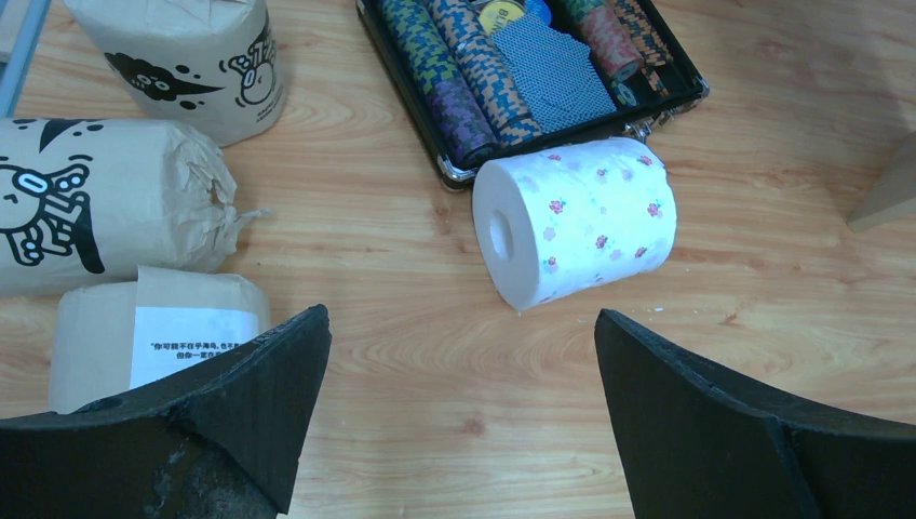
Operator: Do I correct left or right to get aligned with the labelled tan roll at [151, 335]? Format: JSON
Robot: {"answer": "left"}
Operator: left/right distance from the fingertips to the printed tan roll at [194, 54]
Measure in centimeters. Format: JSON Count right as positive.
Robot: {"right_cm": -16.5}
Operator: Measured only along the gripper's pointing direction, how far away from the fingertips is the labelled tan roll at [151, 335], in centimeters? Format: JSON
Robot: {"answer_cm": 3.1}
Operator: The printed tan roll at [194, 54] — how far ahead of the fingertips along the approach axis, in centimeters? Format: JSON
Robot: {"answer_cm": 19.6}
